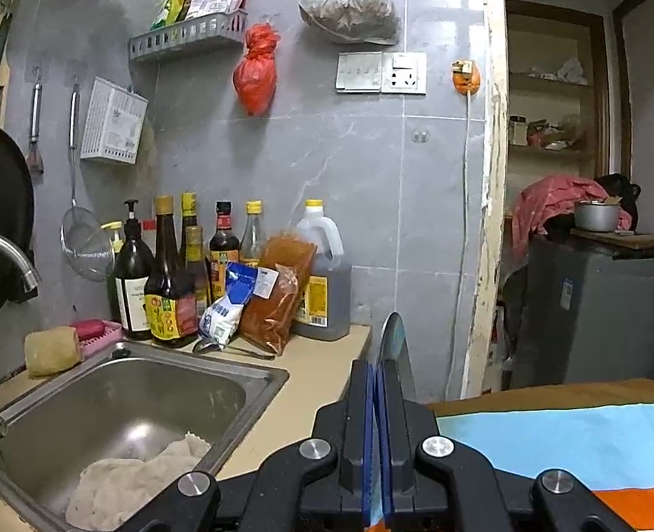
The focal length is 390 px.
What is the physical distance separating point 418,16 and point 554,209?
1246 millimetres

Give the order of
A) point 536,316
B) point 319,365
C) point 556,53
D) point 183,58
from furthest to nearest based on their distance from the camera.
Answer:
1. point 556,53
2. point 536,316
3. point 183,58
4. point 319,365

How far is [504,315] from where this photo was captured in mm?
1702

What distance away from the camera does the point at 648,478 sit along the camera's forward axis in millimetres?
268

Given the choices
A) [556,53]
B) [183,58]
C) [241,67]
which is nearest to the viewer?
[241,67]

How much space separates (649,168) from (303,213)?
1.570 meters

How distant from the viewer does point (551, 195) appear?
1536 mm

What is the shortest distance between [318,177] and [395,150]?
161mm

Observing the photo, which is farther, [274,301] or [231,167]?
[231,167]

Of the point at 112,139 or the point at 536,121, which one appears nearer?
the point at 112,139

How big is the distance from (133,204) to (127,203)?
0.040 ft

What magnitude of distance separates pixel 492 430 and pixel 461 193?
453 millimetres

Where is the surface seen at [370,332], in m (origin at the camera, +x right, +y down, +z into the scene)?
(0.085, 0.134, 0.766)

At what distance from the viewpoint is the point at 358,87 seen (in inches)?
27.34

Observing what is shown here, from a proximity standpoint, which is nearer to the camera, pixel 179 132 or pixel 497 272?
pixel 497 272

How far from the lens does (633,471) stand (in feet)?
0.936

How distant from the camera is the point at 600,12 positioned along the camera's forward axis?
137.7 centimetres

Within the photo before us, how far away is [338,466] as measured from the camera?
0.077 meters

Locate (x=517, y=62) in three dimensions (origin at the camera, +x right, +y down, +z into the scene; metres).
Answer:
(1.015, -1.139, 1.734)

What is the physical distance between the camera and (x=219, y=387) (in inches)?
22.98

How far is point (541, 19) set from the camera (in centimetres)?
154.5

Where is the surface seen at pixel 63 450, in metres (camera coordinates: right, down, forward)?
(-0.423, 0.280, 0.451)

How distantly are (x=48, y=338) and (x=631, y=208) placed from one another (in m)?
2.101
